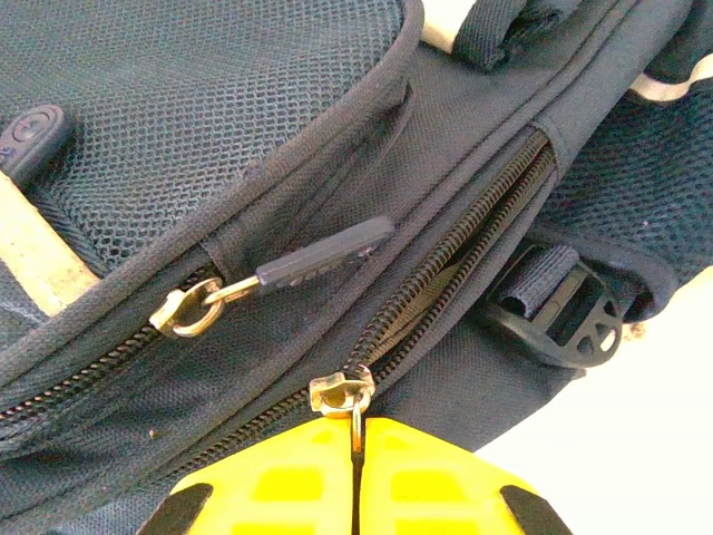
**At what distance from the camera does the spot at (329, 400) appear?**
About 0.089 m.

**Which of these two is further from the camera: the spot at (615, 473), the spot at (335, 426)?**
The spot at (615, 473).

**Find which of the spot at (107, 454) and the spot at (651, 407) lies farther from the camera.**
The spot at (651, 407).

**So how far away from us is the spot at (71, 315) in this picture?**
About 0.082 m.

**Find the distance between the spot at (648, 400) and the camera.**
About 0.172 m.

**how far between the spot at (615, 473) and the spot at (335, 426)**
About 0.141 m.

